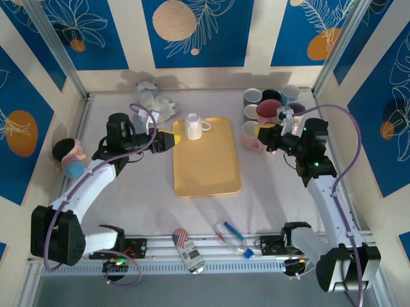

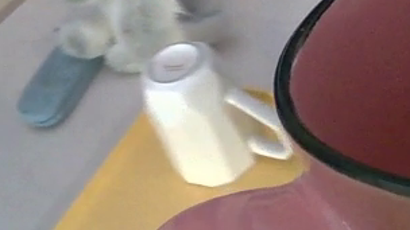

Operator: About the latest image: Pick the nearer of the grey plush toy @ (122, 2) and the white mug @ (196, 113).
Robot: white mug
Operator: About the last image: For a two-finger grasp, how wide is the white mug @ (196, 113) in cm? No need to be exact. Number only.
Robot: 8
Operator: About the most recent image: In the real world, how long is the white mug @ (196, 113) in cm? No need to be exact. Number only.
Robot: 12
